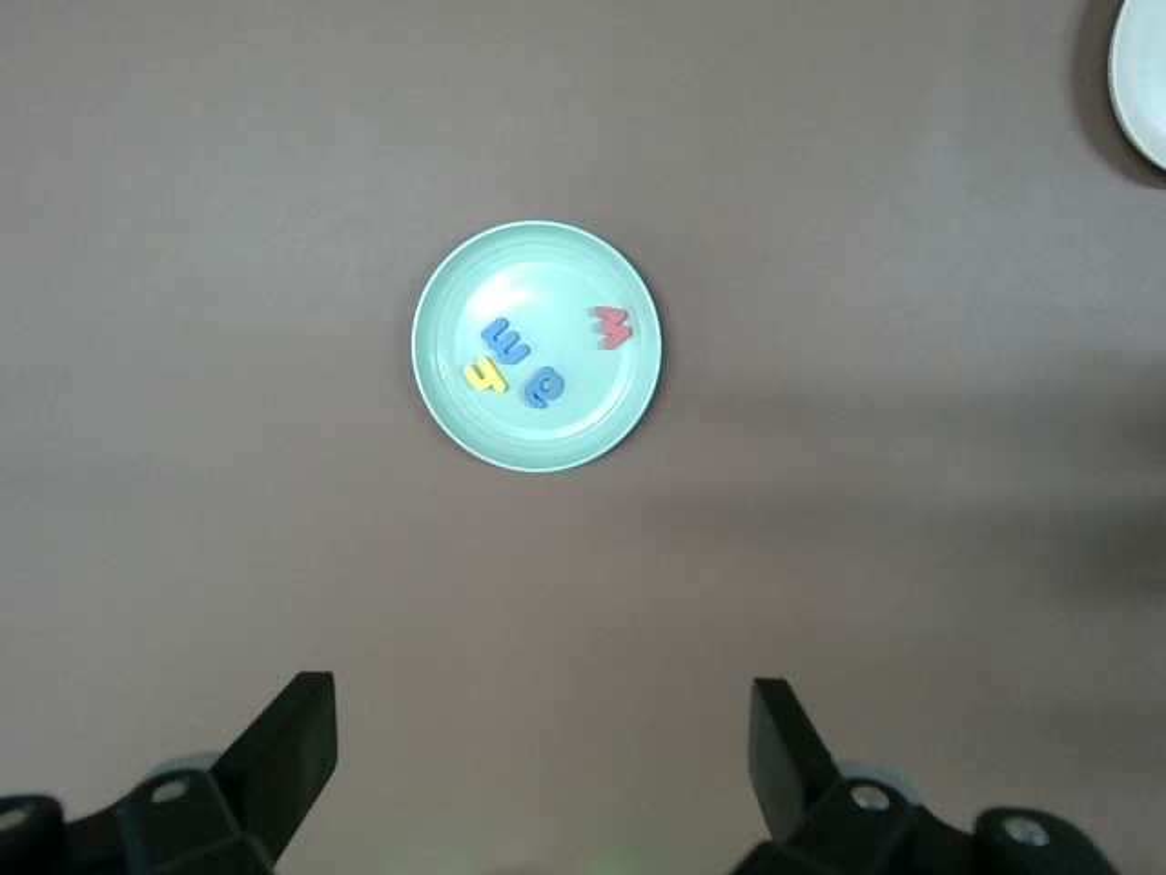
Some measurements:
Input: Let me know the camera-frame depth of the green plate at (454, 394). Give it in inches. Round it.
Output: The camera is 23 inches from the green plate at (454, 394).
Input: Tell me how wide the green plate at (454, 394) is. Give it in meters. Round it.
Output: My estimate is 0.20 meters.
